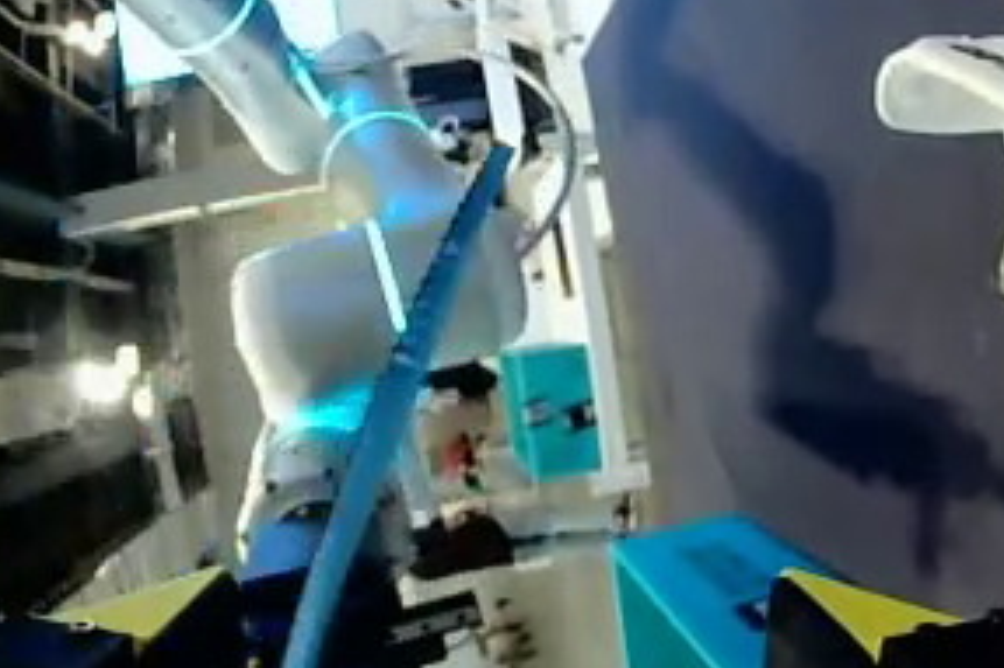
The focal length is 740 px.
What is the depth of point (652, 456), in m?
1.034
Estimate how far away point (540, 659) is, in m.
6.719
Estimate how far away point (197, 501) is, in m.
6.930
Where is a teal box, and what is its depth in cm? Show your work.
Location: (550, 375)
Endpoints: (543, 347), (559, 476)
Size in the image = √((559 - 543)² + (476 - 347)²) = 130 px
Real size ≈ 29.0 cm
Distance from the camera = focal length × real size / size in the image = 740 × 29.0 / 130 = 165.1 cm
